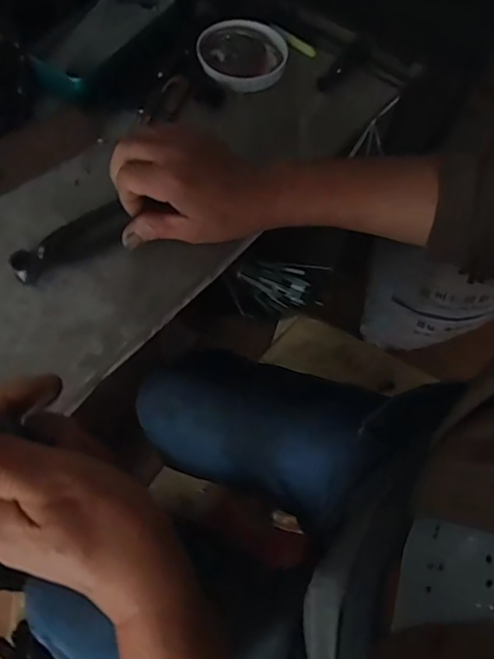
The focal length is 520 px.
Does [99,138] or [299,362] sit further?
[299,362]

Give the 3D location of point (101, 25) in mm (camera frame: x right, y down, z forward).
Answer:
(-144, -302, 519)

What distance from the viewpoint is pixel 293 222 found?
1.355 ft

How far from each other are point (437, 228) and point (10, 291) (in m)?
0.327

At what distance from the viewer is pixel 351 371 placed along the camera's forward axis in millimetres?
1262

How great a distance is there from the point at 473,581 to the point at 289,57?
1.647 ft

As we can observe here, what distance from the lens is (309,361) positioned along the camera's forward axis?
1257 millimetres

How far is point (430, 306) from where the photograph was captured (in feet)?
3.741

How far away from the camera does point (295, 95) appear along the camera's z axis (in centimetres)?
56.6

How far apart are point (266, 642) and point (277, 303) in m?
0.909

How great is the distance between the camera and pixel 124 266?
0.415 metres

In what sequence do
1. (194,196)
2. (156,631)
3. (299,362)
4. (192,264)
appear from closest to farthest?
(156,631)
(194,196)
(192,264)
(299,362)

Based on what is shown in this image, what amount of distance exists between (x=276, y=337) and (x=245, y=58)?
78.0 centimetres

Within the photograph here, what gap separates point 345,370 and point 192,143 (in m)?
0.921

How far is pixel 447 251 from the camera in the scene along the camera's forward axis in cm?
40.4

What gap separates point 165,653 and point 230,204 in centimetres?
29.1

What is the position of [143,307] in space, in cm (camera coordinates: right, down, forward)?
(-8.2, -1.7, 41.5)

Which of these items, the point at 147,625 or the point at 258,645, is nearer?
the point at 147,625

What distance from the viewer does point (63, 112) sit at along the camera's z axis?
47.3 cm

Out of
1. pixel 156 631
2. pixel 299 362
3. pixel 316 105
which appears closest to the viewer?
pixel 156 631

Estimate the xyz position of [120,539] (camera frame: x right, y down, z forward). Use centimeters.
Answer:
(-5.1, 8.6, 21.3)

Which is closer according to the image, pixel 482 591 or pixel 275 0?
pixel 482 591

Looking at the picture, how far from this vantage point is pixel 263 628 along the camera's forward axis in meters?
0.455
